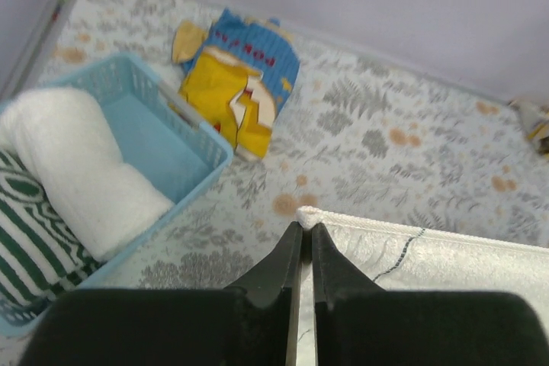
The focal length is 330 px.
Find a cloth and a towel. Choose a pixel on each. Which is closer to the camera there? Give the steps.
Cloth: pixel (242, 68), depth ≈ 52.6 cm
Towel: pixel (51, 129), depth ≈ 35.2 cm
Depths: 35.2 < 52.6
Closer to the camera: towel
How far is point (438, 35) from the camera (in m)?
0.682
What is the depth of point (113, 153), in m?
0.387
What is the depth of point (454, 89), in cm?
78.5
